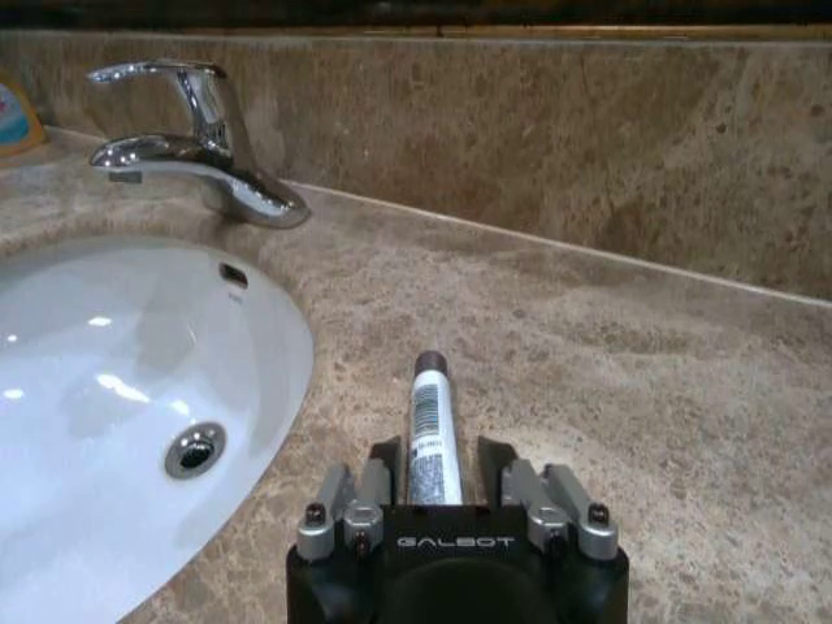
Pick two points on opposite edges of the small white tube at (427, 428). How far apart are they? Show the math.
Actual size ≈ 2.3 cm
Endpoints: (410, 428), (454, 428)
Apparent size = 454 - 410 = 44 px
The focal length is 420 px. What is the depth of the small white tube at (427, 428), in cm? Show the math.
Distance from the camera = focal length × actual size / apparent size = 420 × 2.3 / 44 = 22.0 cm
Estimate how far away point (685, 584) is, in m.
0.18
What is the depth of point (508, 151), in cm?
36.6
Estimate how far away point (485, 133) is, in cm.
37.0
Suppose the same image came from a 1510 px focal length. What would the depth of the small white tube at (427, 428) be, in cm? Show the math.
Distance from the camera = focal length × actual size / apparent size = 1510 × 2.3 / 44 = 78.9 cm
